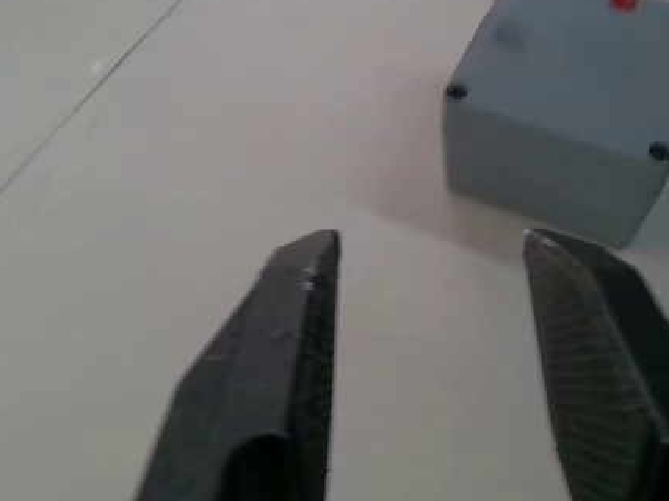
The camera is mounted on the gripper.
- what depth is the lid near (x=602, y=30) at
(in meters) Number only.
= 0.203
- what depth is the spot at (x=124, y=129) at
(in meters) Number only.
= 0.301
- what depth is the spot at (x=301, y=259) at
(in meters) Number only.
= 0.082
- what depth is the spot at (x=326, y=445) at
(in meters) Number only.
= 0.071
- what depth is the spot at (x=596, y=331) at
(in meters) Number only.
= 0.069
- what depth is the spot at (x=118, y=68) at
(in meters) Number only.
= 0.321
